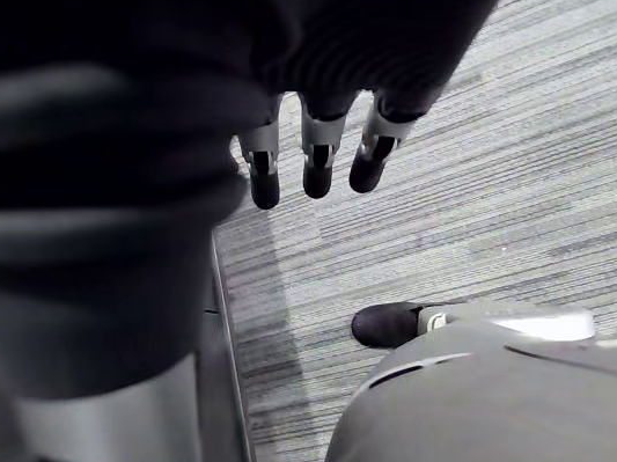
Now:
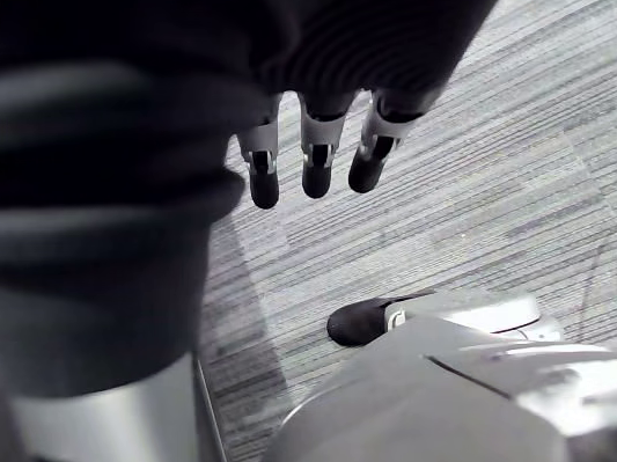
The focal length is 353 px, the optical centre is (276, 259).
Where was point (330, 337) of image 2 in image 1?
[353, 335]
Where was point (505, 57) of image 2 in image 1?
[568, 71]
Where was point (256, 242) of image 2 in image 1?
[288, 231]
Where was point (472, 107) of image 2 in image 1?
[529, 118]
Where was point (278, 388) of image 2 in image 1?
[294, 379]
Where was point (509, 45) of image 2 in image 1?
[574, 60]
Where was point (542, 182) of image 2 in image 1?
[593, 203]
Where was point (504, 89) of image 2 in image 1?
[563, 104]
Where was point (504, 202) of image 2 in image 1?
[551, 219]
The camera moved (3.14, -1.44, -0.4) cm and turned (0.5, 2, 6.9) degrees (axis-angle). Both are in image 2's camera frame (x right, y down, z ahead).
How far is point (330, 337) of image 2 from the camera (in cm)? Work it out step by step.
In image 1: (353, 335)
Lens distortion: small
Corrected for the turn = (353, 335) rotated by (-0.5, -2, -6.9) degrees = (349, 329)
Parallax in x = 349 - 330 = 19 px
Pixels from centre = 349 - 276 = 73 px
Depth = (focal length * move right - pixels from centre * move ahead) / parallax = (353 * 3.14 - 73 * (-0.4)) / 19 = (1108.42 - (-29.2)) / 19 = 1137.62 / 19 = 59.9 cm
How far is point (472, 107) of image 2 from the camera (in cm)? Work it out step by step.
In image 1: (529, 118)
Lens distortion: small
Corrected for the turn = (529, 118) rotated by (-0.5, -2, -6.9) degrees = (492, 97)
Parallax in x = 492 - 472 = 20 px
Pixels from centre = 492 - 276 = 216 px
Depth = (focal length * move right - pixels from centre * move ahead) / parallax = (353 * 3.14 - 216 * (-0.4)) / 20 = (1108.42 - (-86.4)) / 20 = 1194.82 / 20 = 59.7 cm
